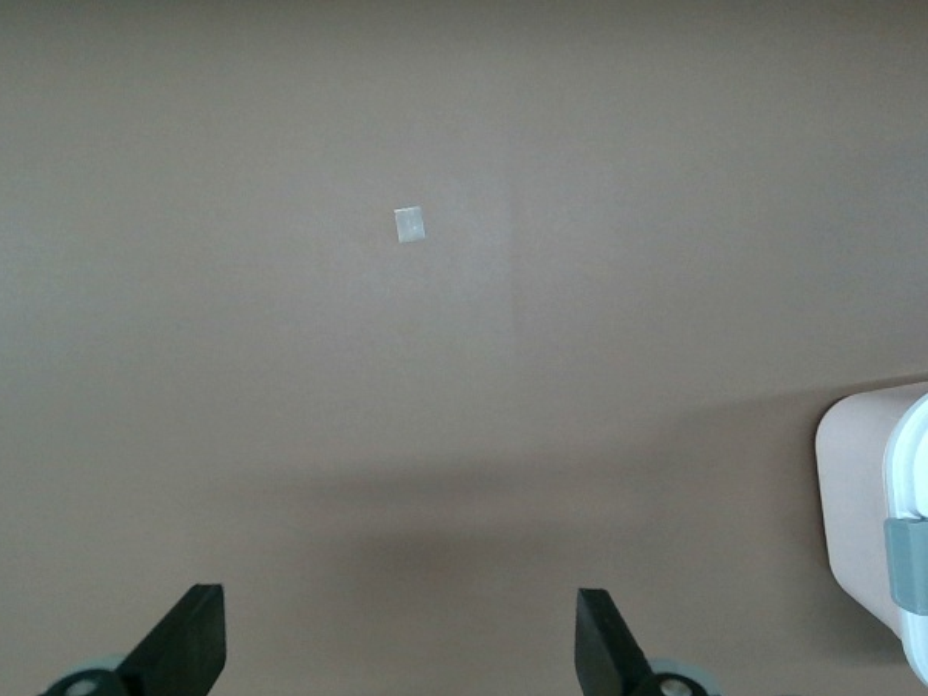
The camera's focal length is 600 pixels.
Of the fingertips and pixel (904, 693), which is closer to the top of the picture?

The fingertips.

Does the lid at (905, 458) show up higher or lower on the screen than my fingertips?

Higher.

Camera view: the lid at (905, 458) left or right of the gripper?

right

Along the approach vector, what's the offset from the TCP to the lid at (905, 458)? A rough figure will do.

9 inches forward.

